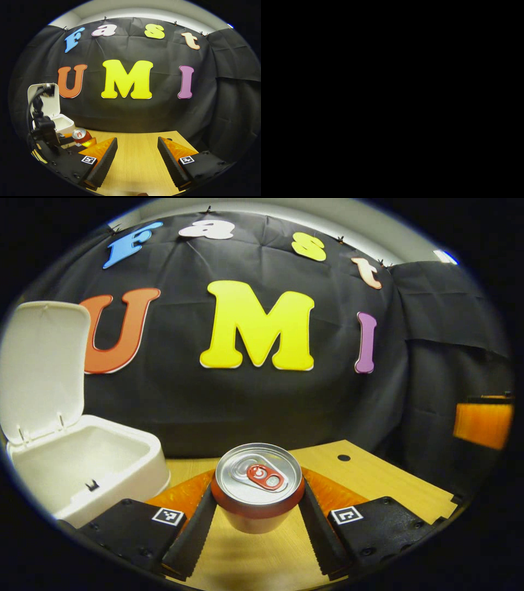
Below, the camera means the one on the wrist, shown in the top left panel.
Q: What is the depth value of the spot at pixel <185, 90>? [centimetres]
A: 59 centimetres
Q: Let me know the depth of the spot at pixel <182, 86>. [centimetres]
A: 59 centimetres
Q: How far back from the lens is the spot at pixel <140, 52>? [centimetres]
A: 56 centimetres
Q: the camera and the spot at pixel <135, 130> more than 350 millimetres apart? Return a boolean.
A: true
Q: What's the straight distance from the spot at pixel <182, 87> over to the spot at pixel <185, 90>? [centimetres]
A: 4 centimetres
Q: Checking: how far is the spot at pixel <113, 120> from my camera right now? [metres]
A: 0.62 metres
